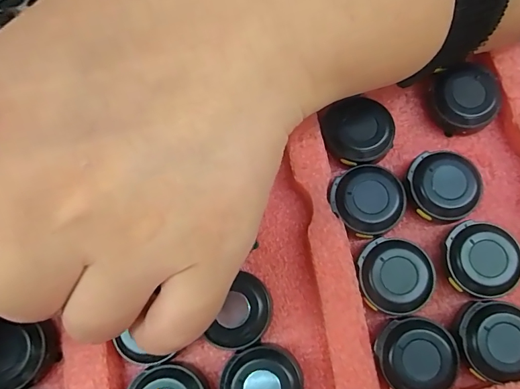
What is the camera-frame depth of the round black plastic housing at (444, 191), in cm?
17.4
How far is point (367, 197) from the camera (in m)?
0.17
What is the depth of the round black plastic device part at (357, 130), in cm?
18.2
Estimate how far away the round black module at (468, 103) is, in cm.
18.2
